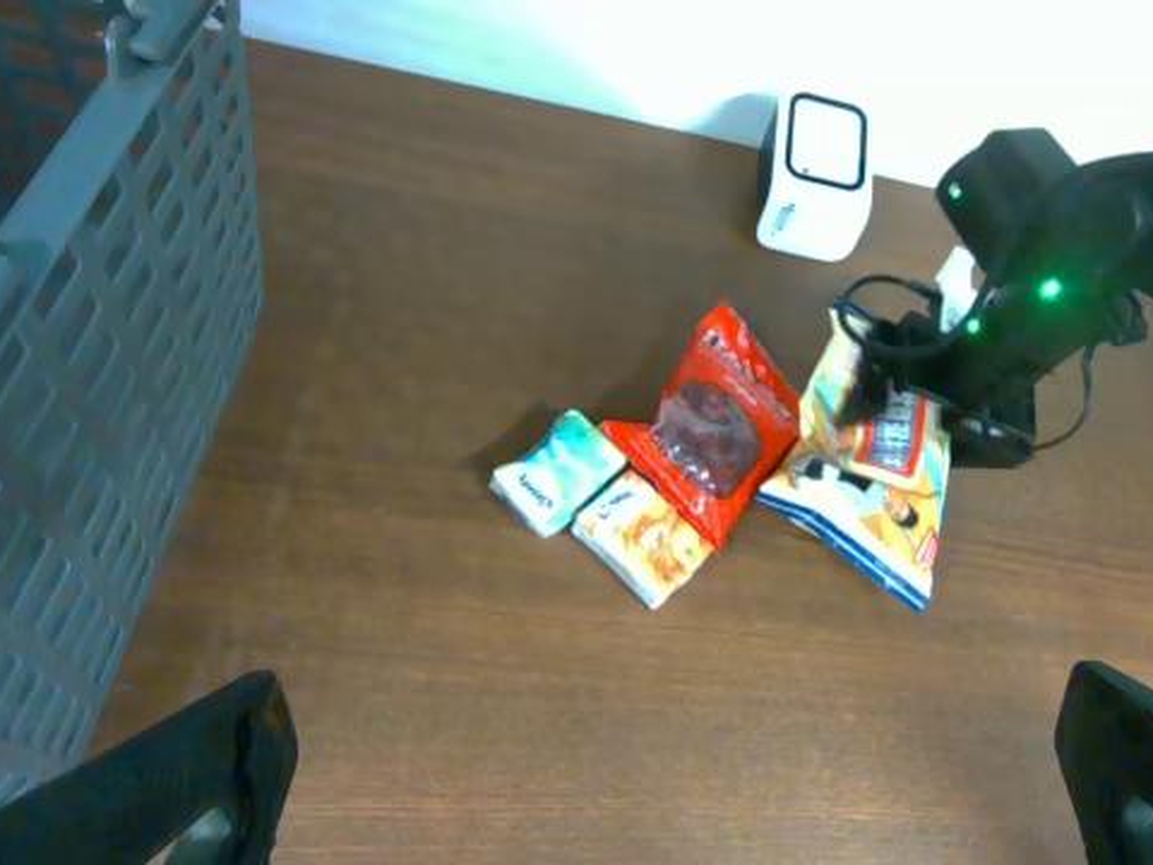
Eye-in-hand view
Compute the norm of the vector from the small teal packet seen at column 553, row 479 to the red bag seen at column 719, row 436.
0.116 m
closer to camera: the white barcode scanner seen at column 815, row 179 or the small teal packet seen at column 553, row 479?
the small teal packet
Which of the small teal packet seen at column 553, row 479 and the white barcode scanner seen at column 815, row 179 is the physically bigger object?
the white barcode scanner
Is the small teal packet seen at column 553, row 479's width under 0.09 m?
yes
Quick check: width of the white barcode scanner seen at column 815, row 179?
0.094 m
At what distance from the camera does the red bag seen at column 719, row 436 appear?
0.528 m
